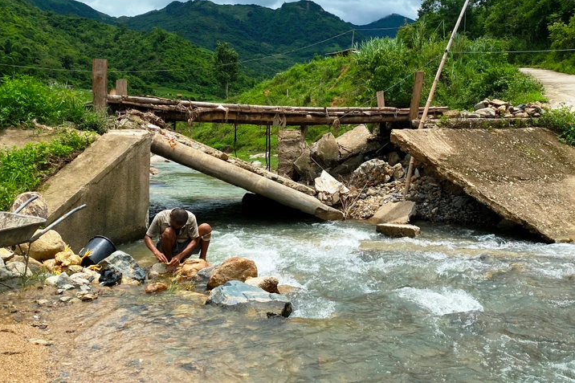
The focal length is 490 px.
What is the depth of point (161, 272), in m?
6.277
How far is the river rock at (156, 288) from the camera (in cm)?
546.1
